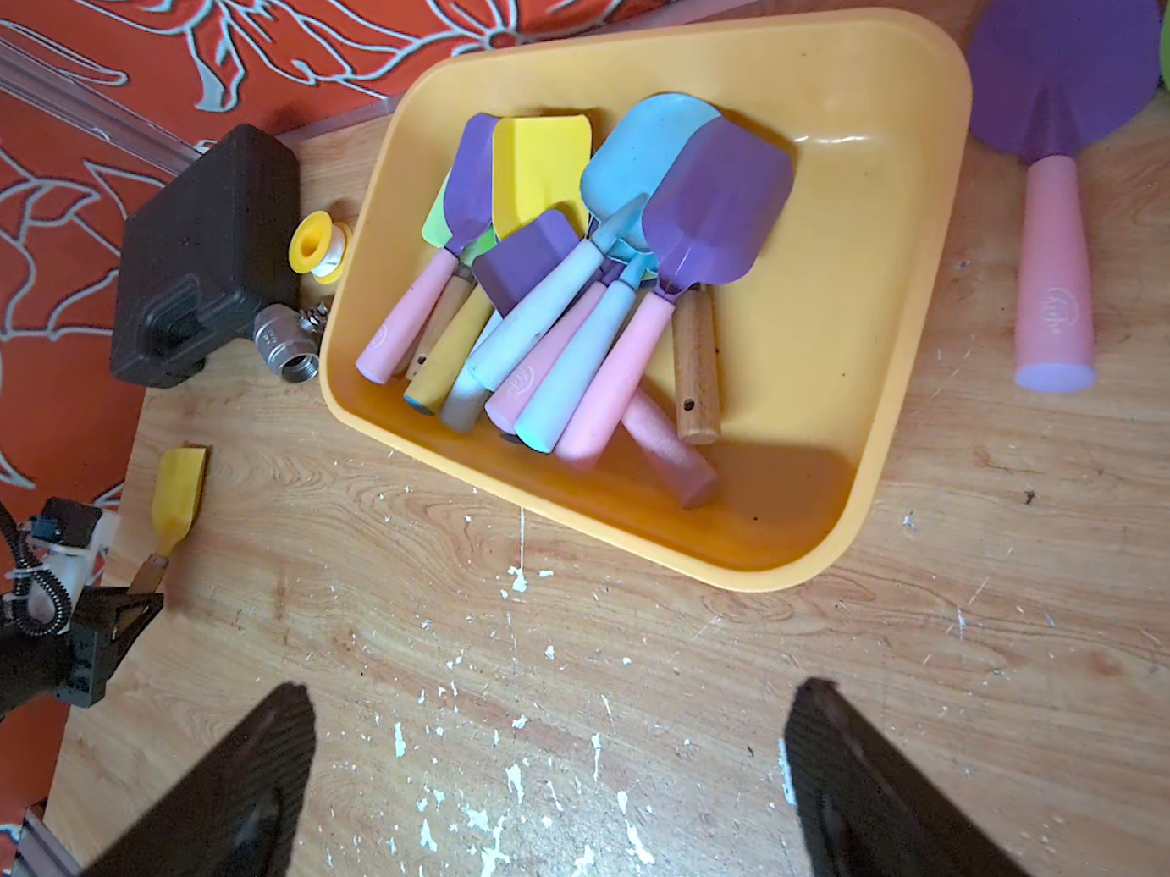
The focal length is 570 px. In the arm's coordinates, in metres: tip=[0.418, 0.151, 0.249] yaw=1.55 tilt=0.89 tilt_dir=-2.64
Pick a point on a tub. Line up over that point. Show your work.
Tub: at (636, 543)
Spot straight below the gripper: (795, 616)
Offset right in the picture ≈ -0.054 m
Offset up in the picture ≈ 0.031 m
Picture right, in the arm's axes = (cos(yaw), sin(yaw)) = (cos(1.55), sin(1.55)) = (0.021, 1.000)
Picture up, in the arm's axes = (-sin(yaw), cos(yaw)) = (-1.000, 0.021)
Move = offset right × picture right + offset up × picture up = -0.054 × (0.021, 1.000) + 0.031 × (-1.000, 0.021) = (-0.032, -0.053) m
Goal = tip + move = (0.418, 0.151) + (-0.032, -0.053) = (0.386, 0.098) m
Distance to move = √((-0.032)² + (-0.053)²) = 0.062 m
Lined up already (within 0.02 m)? 0.062 ≥ 0.02, so no
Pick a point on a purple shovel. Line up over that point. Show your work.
Purple shovel: at (1058, 113)
Spot straight below the gripper: (795, 616)
Offset right in the picture ≈ 0.138 m
Offset up in the picture ≈ 0.213 m
Picture right, in the arm's axes = (cos(yaw), sin(yaw)) = (cos(1.55), sin(1.55)) = (0.021, 1.000)
Picture up, in the arm's axes = (-sin(yaw), cos(yaw)) = (-1.000, 0.021)
Move = offset right × picture right + offset up × picture up = 0.138 × (0.021, 1.000) + 0.213 × (-1.000, 0.021) = (-0.210, 0.142) m
Goal = tip + move = (0.418, 0.151) + (-0.210, 0.142) = (0.208, 0.293) m
Distance to move = √((-0.210)² + 0.142²) = 0.254 m
Lined up already (within 0.02 m)? 0.254 ≥ 0.02, so no
